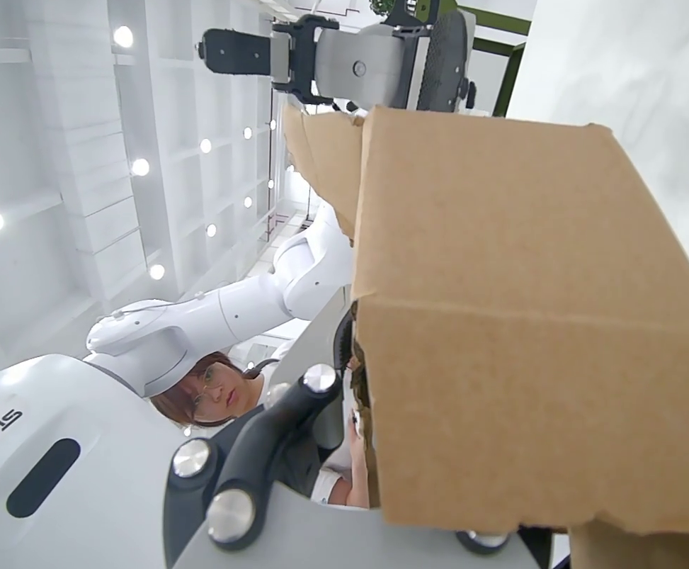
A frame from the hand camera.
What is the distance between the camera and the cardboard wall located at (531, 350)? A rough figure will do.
5 cm

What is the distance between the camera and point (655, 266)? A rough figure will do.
6 cm

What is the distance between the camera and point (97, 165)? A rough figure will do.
393 cm

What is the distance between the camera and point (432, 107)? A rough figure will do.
16 cm

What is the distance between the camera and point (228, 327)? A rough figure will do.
50 cm

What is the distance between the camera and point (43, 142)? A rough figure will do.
355 cm

